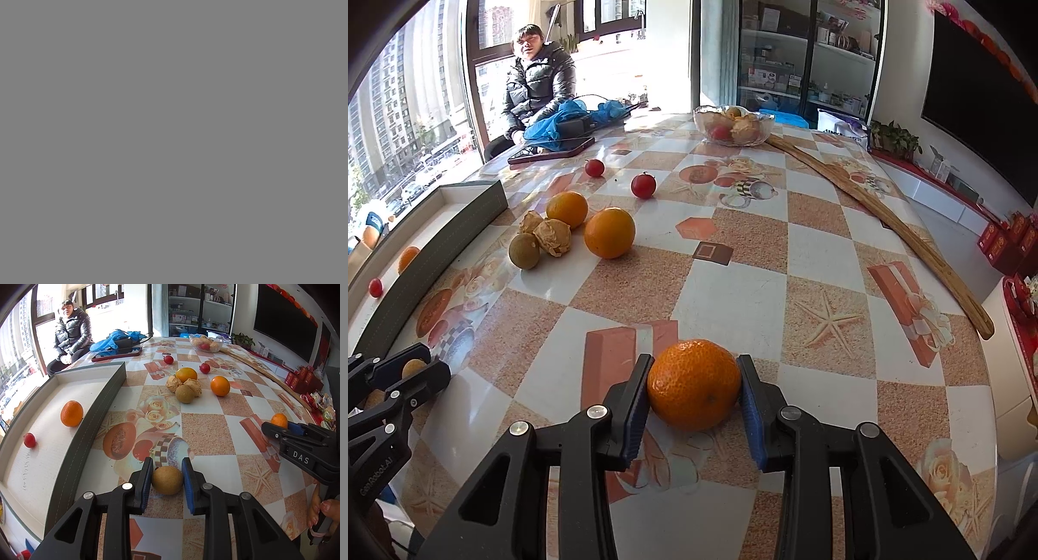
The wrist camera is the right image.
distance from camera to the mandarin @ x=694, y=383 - 91 millimeters
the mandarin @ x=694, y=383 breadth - 35 millimeters
